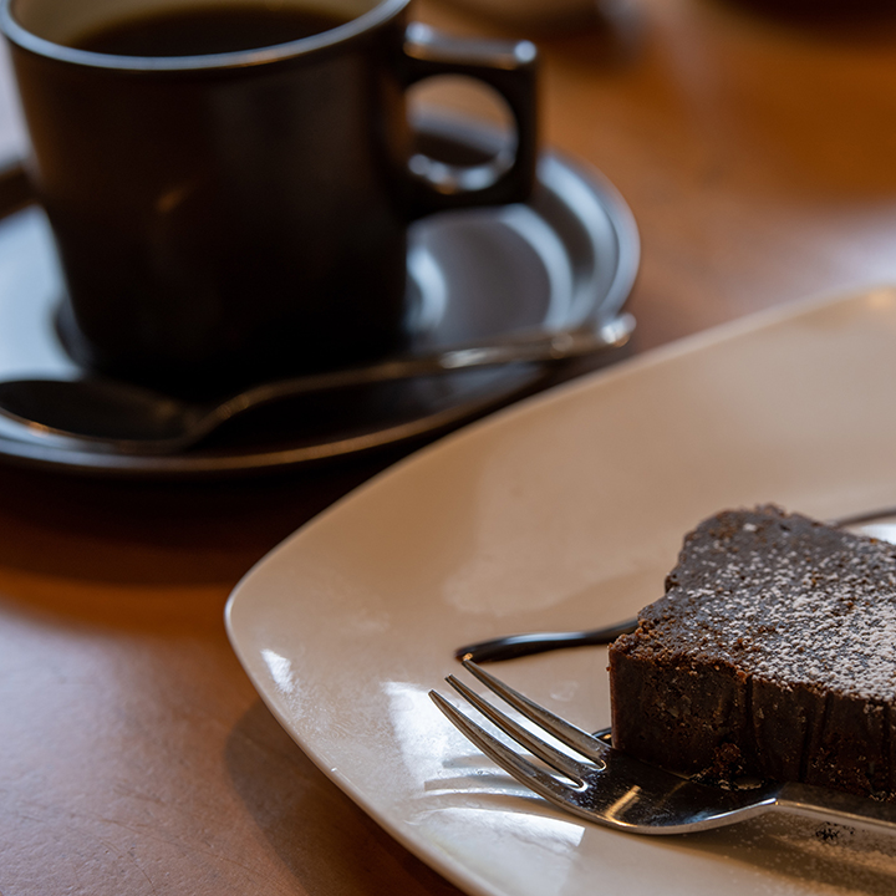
- Not the length, the width: how wide is the cup handle at 513,91? (in centimetres) Leave out the unit.
= 2.7
- So which is further, the cup handle at 513,91 or the chocolate brownie slice?
= cup handle
- What is the true length of the spoon handle at 441,362, not its size in pixels? (in centimetres) Leave out the unit.
= 8.5
